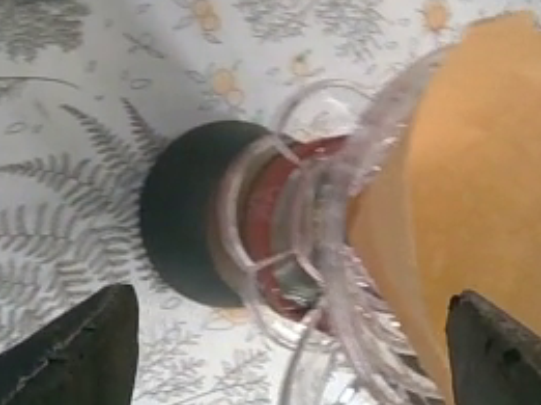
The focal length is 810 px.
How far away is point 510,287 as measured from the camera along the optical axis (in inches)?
7.16

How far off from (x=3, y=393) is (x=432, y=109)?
113 mm

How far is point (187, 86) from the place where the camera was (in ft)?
1.288

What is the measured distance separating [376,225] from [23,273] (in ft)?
0.741

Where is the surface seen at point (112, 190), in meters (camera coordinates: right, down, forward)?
(-0.073, -0.006, 0.381)

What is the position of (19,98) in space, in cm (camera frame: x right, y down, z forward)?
(-11.1, -4.6, 36.2)

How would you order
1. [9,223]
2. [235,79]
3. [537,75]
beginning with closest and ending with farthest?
[537,75] < [9,223] < [235,79]

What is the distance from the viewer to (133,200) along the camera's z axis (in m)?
0.385

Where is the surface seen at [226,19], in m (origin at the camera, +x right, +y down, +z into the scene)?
(-0.021, -0.090, 0.399)

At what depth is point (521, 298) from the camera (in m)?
0.184

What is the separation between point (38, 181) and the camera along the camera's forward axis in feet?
1.204

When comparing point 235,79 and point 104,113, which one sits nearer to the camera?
point 104,113

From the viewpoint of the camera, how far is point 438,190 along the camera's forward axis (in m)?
0.174

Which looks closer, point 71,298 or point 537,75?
point 537,75

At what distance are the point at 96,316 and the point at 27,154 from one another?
0.846ft

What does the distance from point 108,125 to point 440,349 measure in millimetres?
240

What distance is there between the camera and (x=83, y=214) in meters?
0.376

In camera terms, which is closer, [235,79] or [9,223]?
[9,223]

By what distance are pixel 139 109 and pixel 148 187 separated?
3.7 cm

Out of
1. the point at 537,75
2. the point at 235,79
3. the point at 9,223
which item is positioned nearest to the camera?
the point at 537,75

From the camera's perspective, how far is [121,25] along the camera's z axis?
0.378 meters

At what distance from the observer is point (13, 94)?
361mm

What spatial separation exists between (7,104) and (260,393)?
188 millimetres
